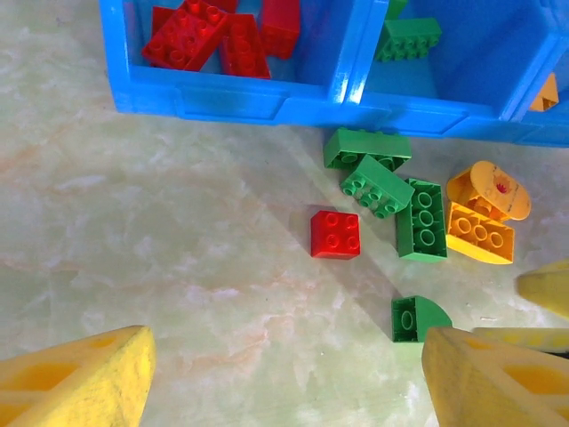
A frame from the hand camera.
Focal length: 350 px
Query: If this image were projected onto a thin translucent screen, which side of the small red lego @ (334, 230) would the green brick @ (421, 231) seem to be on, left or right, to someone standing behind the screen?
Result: left
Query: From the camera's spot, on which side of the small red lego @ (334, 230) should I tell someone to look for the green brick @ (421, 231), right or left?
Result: right
